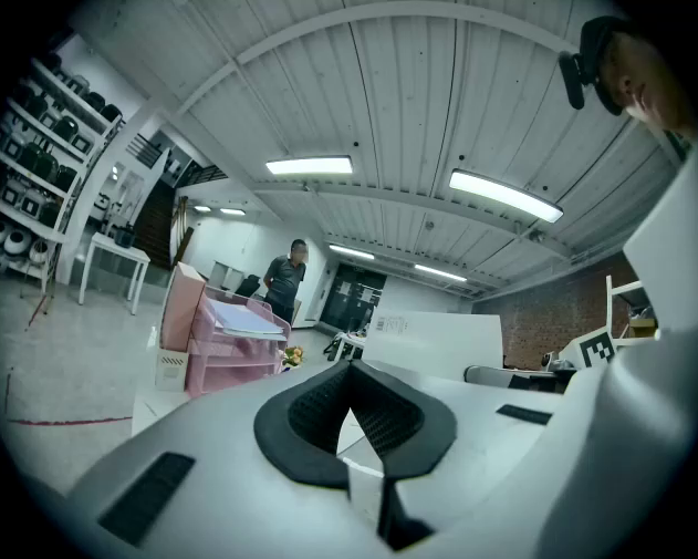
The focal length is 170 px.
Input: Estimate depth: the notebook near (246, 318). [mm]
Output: Its depth is about 484 mm.
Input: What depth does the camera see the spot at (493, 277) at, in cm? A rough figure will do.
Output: About 337 cm from the camera.
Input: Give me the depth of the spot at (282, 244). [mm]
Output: Close to 3831 mm.
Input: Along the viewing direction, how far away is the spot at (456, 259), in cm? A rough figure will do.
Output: Around 339 cm.
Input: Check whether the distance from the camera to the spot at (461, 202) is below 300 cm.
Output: Yep.
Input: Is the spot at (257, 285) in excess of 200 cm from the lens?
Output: Yep.
